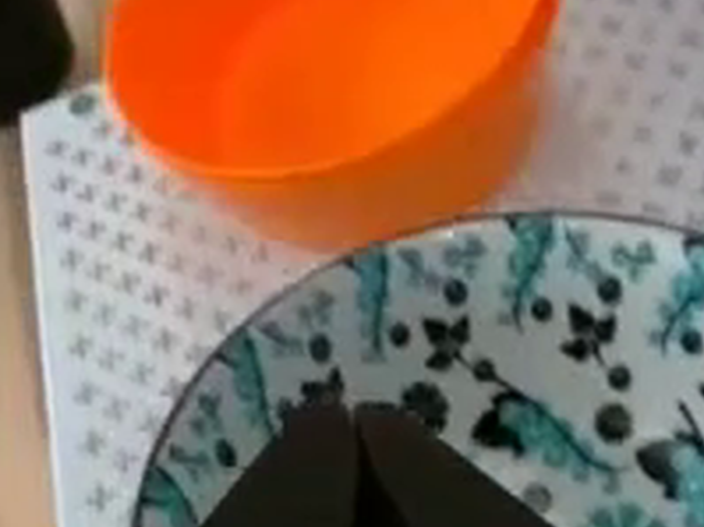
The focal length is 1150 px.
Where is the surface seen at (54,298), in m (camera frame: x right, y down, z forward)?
(-0.089, 0.010, 0.335)

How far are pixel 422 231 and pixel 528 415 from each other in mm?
42

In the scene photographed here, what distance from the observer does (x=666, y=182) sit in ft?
0.97

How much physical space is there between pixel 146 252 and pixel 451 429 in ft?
0.46

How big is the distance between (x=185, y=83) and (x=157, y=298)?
63 mm

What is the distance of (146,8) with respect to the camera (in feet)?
1.06

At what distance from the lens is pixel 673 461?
0.697 ft

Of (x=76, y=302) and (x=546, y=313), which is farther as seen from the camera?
(x=76, y=302)

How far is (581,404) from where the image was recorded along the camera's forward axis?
0.22m

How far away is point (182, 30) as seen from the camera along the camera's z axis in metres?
0.33

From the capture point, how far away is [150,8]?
0.33 metres

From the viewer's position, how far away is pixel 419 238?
0.696 feet

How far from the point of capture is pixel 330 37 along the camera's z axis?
34.1 centimetres

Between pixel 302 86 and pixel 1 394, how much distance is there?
243mm

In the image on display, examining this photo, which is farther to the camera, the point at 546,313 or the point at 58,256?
the point at 58,256

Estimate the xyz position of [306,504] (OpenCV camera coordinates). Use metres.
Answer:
(-0.003, 0.017, 0.081)

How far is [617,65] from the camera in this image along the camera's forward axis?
1.062 ft

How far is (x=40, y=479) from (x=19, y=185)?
175 mm

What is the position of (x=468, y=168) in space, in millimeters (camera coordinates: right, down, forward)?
(28, -23, 285)

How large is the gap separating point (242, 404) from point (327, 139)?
137 millimetres
